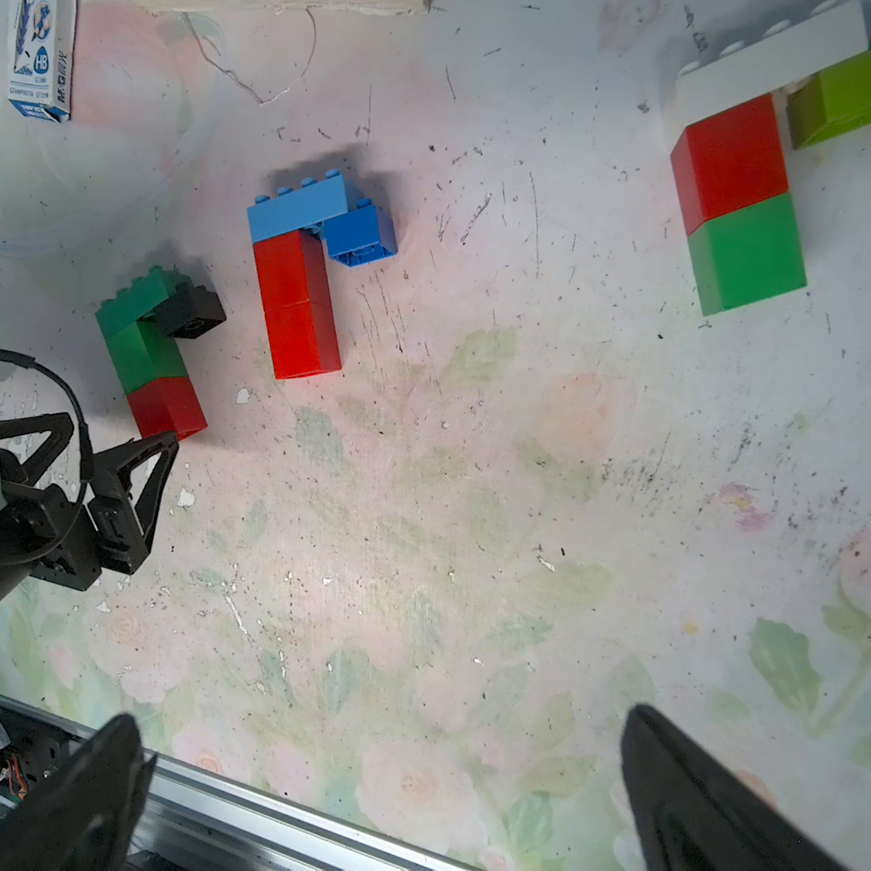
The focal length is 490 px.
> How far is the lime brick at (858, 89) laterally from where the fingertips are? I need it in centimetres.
Right 19.2cm.
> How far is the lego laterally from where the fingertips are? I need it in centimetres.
Left 4.7cm.
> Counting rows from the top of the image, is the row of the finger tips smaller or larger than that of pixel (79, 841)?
Smaller.
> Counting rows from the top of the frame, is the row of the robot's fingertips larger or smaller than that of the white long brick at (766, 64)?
Larger.
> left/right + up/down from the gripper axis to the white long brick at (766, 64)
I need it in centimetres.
Right 16.2cm, then up 13.1cm.
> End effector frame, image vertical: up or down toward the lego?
Up.
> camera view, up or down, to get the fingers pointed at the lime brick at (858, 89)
Up.
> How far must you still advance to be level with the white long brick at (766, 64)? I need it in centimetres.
Roughly 18.8cm.
